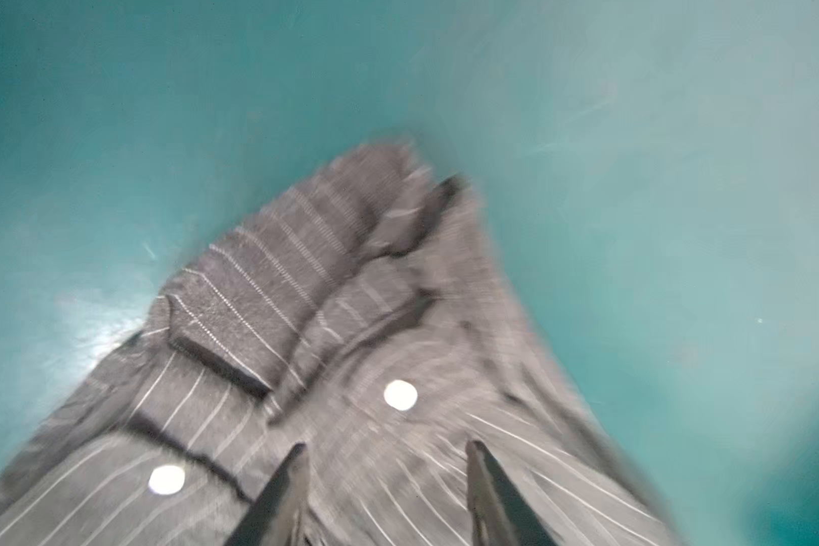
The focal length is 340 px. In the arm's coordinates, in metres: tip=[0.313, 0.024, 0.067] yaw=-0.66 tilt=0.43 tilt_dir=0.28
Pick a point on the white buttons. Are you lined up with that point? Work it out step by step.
White buttons: pixel (400, 395)
Going straight down, the gripper lands at: (350, 386)
Offset right in the image ≈ 0.023 m
Offset up in the image ≈ -0.006 m
Image right, in the arm's axes = (cos(yaw), sin(yaw)) = (cos(-0.66), sin(-0.66)) = (0.790, -0.613)
Image up, in the arm's axes = (-sin(yaw), cos(yaw)) = (0.613, 0.790)
Move = offset right × image right + offset up × image up = 0.023 × (0.790, -0.613) + (-0.006) × (0.613, 0.790) = (0.014, -0.019) m
New position = tip + move = (0.313, 0.024) + (0.014, -0.019) = (0.327, 0.005) m
Distance to move = √(0.014² + (-0.019)²) = 0.024 m
Lined up (within 0.02 m)? 0.024 ≥ 0.02, so no
